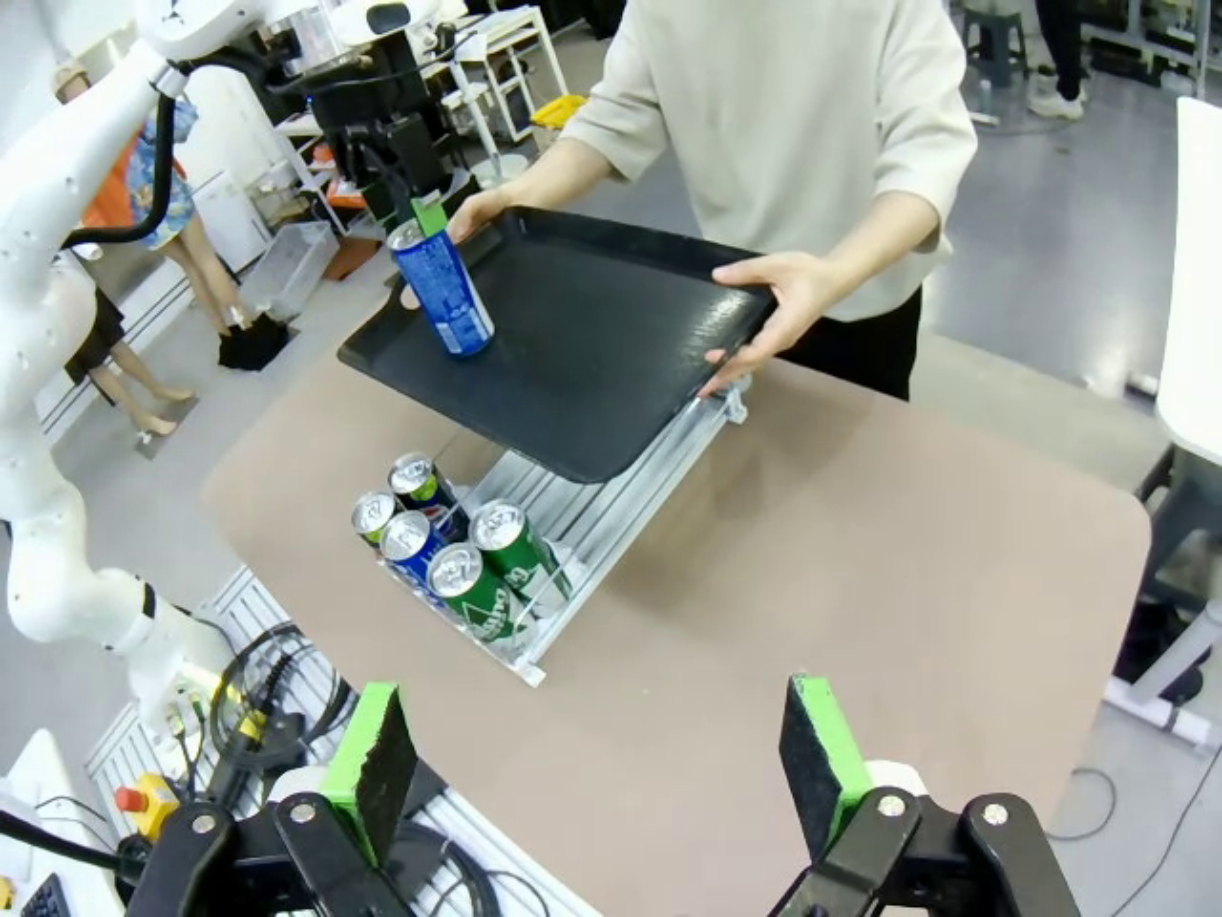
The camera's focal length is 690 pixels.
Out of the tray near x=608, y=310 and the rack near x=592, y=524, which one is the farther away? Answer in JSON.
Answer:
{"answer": "rack"}
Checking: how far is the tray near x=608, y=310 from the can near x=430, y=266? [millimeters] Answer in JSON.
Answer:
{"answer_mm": 169}
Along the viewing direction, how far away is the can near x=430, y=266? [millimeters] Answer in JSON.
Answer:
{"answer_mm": 558}
